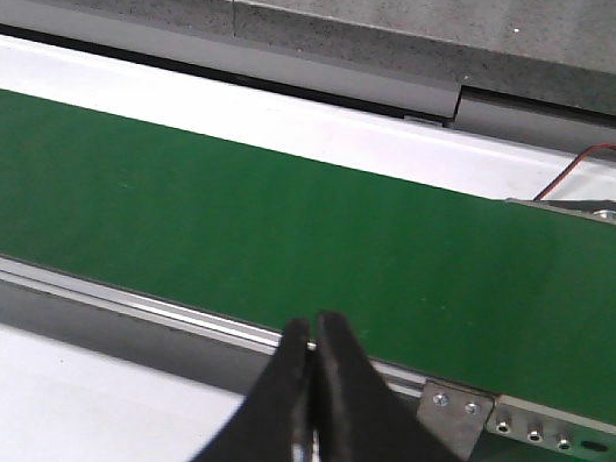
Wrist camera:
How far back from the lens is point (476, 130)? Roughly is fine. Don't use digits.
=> Fifty-seven centimetres
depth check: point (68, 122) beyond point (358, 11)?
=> Nope
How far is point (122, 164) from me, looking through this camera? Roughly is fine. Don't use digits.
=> Thirty-nine centimetres
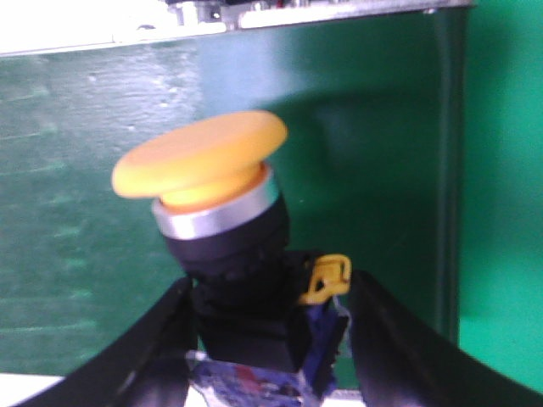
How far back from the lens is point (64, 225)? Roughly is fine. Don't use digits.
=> Eighteen centimetres
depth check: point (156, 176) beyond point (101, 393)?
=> Yep
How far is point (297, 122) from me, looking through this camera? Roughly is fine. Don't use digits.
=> Sixteen centimetres
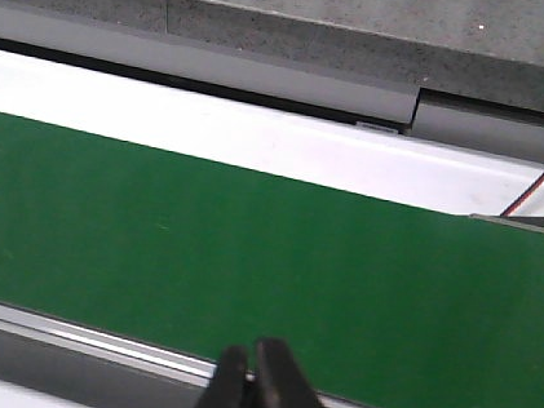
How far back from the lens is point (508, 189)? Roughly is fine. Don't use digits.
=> Fifty-three centimetres
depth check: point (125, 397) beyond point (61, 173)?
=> Nope
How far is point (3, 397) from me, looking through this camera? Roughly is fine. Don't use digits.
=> Thirty-five centimetres
